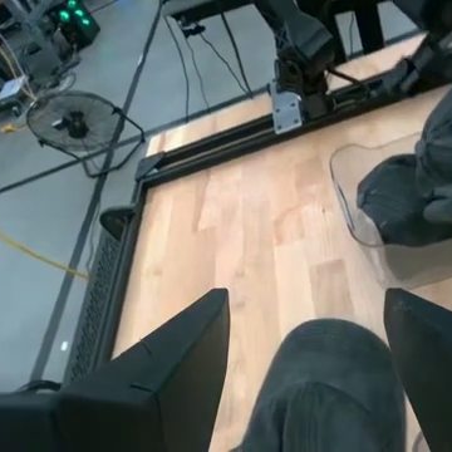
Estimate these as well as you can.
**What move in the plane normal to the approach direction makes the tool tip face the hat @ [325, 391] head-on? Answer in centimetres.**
right 4.8 centimeters / down 22.4 centimeters

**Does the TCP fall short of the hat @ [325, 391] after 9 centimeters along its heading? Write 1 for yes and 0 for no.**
1

